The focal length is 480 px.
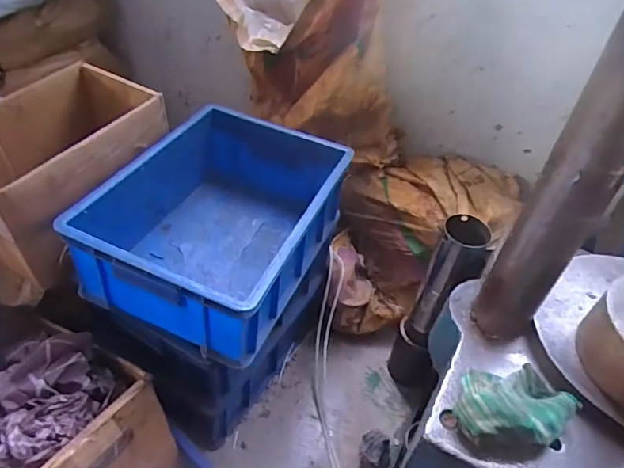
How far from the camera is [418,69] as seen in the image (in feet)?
3.529

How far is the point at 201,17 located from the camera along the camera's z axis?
1.327 meters

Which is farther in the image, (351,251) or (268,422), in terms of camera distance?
(351,251)

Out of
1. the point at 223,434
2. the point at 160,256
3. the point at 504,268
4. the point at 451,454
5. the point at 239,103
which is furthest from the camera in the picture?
the point at 239,103

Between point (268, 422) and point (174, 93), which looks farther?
point (174, 93)

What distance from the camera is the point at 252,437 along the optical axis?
2.977ft

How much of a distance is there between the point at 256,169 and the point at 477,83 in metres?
0.524

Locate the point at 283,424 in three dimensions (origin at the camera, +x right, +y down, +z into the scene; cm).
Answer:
(-5.5, 36.4, 92.5)

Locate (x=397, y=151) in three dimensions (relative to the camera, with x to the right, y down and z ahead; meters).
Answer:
(0.200, -0.194, 1.134)

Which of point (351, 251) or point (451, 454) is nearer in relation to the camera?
point (451, 454)

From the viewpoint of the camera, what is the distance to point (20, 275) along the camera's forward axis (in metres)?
0.785

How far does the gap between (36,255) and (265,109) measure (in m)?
0.632

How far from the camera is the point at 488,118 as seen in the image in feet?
3.609

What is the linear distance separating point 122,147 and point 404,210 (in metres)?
0.546

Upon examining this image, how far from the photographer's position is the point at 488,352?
1.840 feet

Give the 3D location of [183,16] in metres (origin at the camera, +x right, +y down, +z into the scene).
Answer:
(-0.357, -0.604, 1.338)

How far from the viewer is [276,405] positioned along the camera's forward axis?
0.959 m

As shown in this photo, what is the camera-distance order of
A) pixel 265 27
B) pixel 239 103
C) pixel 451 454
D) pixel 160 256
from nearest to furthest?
pixel 451 454, pixel 160 256, pixel 265 27, pixel 239 103

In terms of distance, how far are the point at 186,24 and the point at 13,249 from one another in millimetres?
888

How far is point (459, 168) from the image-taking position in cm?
111.4

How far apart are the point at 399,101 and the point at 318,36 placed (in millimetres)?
266

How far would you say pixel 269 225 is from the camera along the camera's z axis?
2.962 ft

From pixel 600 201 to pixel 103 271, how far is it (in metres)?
0.594
